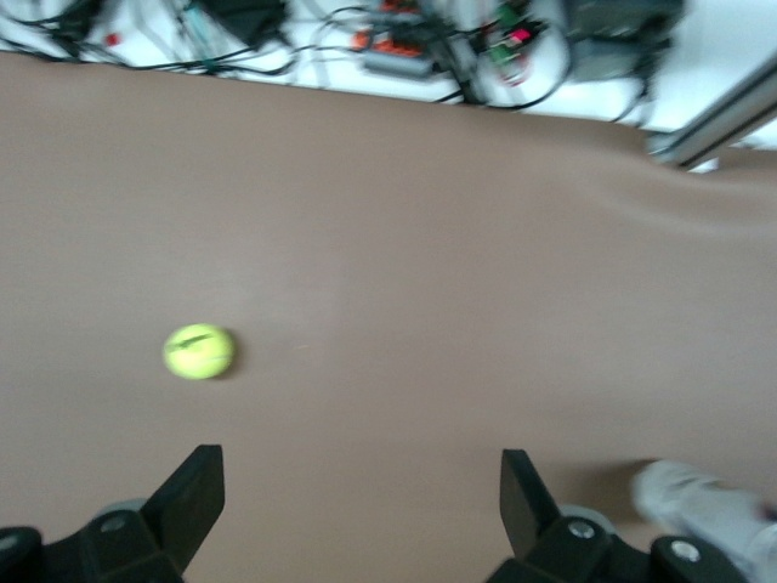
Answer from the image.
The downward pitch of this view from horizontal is 83 deg.
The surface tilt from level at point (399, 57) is 21 deg.
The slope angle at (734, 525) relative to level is 90 deg.
